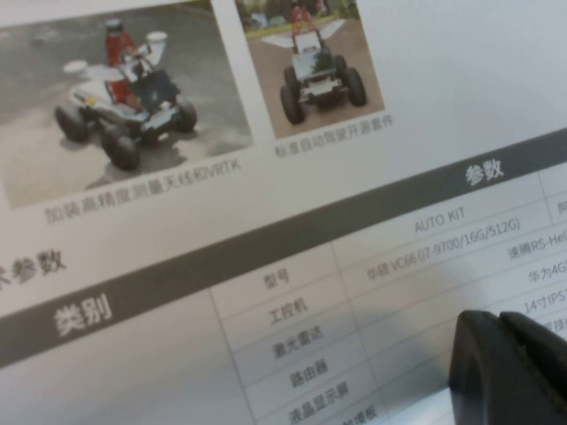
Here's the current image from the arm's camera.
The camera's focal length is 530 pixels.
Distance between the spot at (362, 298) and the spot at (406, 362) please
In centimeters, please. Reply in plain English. Taking depth into account, the spot at (362, 298) and the spot at (406, 362) are 1.7cm apart.
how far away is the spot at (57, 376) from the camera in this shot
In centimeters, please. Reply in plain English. In this image, the depth of the spot at (57, 376) is roughly 9.6cm.
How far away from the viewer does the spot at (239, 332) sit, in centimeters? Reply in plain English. From where the picture was taken, the spot at (239, 332) is about 10.6cm away.
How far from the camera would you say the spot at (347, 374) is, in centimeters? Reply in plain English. From the viewpoint of this photo, the spot at (347, 374) is 11.3cm away.
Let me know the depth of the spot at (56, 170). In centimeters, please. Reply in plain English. The z-distance from the camera to the spot at (56, 170) is 10.0cm.
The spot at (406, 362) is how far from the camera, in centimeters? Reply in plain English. The distance from the camera to the spot at (406, 362) is 11.7cm.
